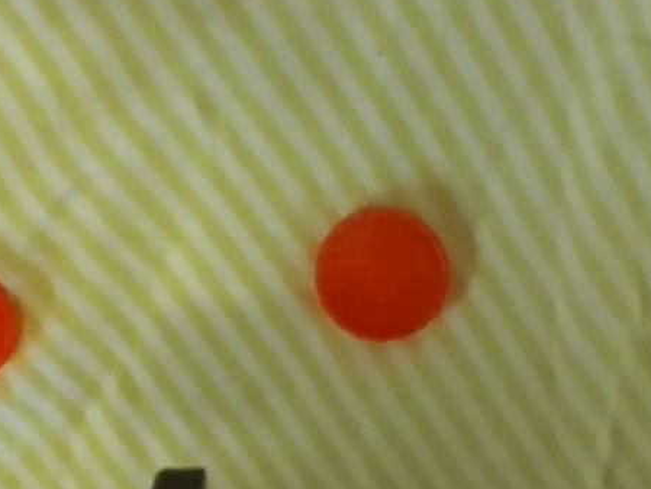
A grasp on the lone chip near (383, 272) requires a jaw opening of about 1.3 in.
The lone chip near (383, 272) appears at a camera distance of 9.7 in.
